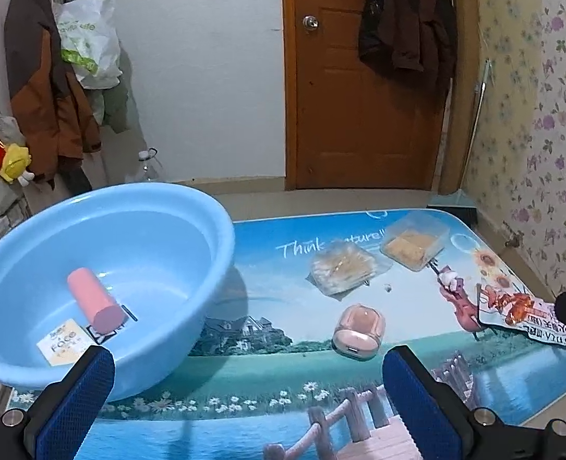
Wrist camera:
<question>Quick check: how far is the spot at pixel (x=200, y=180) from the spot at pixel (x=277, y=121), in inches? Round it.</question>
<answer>My estimate is 20 in.</answer>
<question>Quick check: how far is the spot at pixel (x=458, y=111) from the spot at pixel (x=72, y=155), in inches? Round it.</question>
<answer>My estimate is 70 in.</answer>
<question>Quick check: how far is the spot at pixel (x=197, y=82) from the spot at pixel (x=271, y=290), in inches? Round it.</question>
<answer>My estimate is 55 in.</answer>
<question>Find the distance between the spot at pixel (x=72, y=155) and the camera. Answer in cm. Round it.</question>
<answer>Somewhere near 91 cm.</answer>
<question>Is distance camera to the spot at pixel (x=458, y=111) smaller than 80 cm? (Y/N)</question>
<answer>N</answer>
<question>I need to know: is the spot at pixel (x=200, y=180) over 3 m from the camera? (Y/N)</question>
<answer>N</answer>
